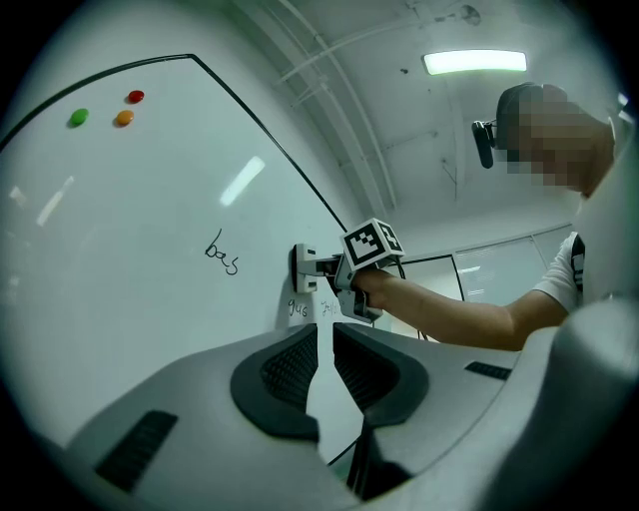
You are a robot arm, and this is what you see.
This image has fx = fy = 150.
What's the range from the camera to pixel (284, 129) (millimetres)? 1013mm
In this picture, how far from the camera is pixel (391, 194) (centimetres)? 214.6cm
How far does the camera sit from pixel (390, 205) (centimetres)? 251.9cm
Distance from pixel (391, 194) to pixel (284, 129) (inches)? 71.6in
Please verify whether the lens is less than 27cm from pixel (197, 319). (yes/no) Yes
